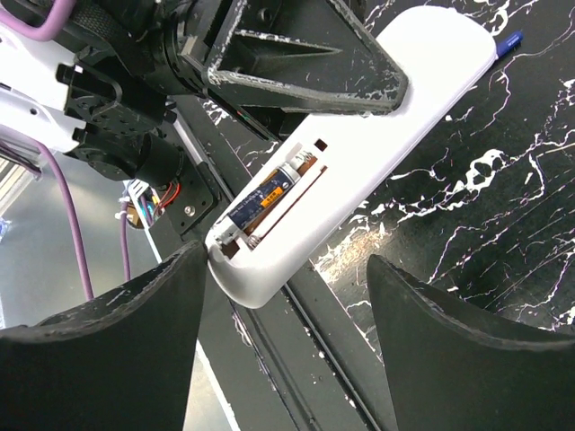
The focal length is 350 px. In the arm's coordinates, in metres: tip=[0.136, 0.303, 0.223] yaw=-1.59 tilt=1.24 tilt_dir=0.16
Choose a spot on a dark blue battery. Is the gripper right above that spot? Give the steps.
Dark blue battery: pixel (278, 183)
Spot straight below the gripper: (286, 265)
Error right in the image ≈ 0.005 m, ignoring height (the point only appears left of the landing spot because of the viewpoint)
Error up in the image ≈ 0.030 m
Image right, in the arm's axes = (cos(yaw), sin(yaw)) = (cos(-1.59), sin(-1.59)) = (-0.019, -1.000)
Image up, in the arm's axes = (-sin(yaw), cos(yaw)) = (1.000, -0.019)
Move = error right · image right + error up · image up = 0.005 · (-0.019, -1.000) + 0.030 · (1.000, -0.019) = (0.030, -0.006) m
New position = tip + move = (0.136, 0.303) + (0.030, -0.006) = (0.166, 0.297) m
Length of the move = √(0.030² + (-0.006)²) = 0.031 m
Lined up (within 0.02 m)? 0.031 ≥ 0.02, so no
